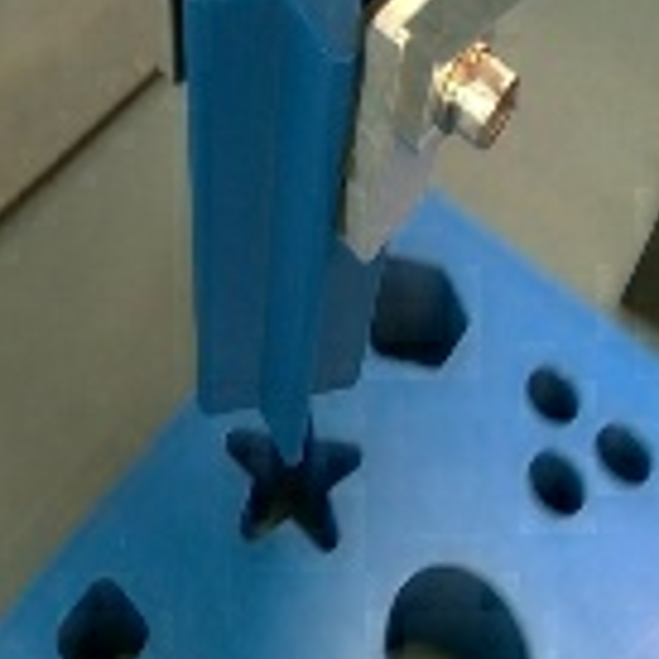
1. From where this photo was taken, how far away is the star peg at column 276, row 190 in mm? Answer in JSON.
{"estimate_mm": 139}
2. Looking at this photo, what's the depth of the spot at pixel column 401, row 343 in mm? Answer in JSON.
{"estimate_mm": 336}
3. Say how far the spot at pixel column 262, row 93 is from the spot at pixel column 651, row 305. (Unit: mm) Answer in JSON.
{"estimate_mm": 282}
